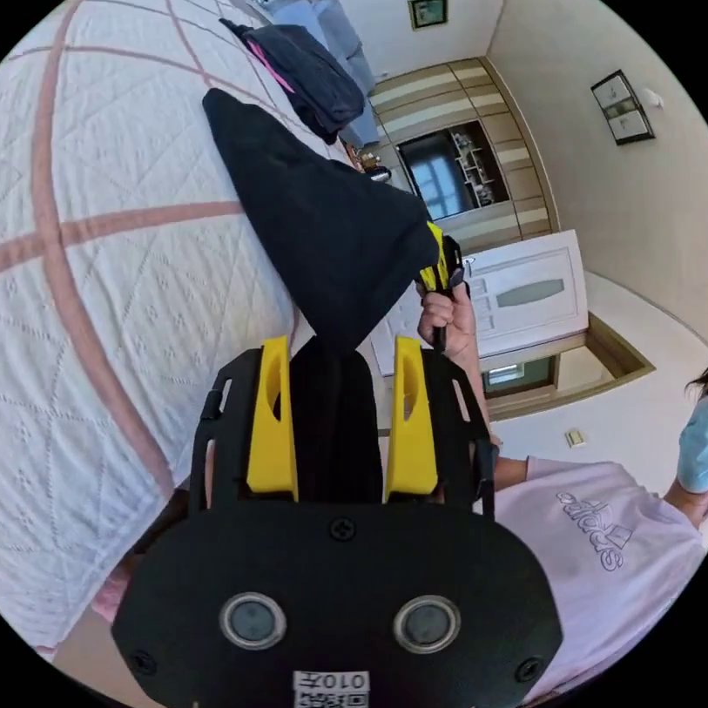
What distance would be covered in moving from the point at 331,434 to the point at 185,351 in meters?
0.228

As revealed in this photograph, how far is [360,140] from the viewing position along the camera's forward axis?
224.6 centimetres

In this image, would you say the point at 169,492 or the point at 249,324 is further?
the point at 249,324

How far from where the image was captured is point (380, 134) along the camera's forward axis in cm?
248.2

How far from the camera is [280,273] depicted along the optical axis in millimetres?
196

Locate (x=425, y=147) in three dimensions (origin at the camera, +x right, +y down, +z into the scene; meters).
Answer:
(1.035, -2.752, 2.518)

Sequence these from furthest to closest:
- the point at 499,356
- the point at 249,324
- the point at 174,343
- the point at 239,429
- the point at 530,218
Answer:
the point at 530,218
the point at 499,356
the point at 249,324
the point at 174,343
the point at 239,429

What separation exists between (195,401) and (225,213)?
0.140 m

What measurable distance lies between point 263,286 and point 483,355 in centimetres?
218.9

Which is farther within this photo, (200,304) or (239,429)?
(200,304)

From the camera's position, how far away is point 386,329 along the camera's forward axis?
2.214 m

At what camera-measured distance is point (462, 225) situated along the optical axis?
2.911 meters

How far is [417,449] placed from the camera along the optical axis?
72 millimetres

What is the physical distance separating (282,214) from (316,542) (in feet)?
0.695

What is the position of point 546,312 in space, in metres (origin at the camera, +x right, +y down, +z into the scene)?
(1.622, -0.326, 1.682)

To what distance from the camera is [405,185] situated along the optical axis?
278.4 cm

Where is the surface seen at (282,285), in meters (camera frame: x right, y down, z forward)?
(-0.066, -0.064, 0.215)

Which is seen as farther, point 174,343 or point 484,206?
point 484,206

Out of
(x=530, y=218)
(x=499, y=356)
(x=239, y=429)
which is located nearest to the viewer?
(x=239, y=429)

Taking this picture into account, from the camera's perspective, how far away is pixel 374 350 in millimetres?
2335

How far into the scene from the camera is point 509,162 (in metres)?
2.276

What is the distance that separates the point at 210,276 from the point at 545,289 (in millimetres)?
2276
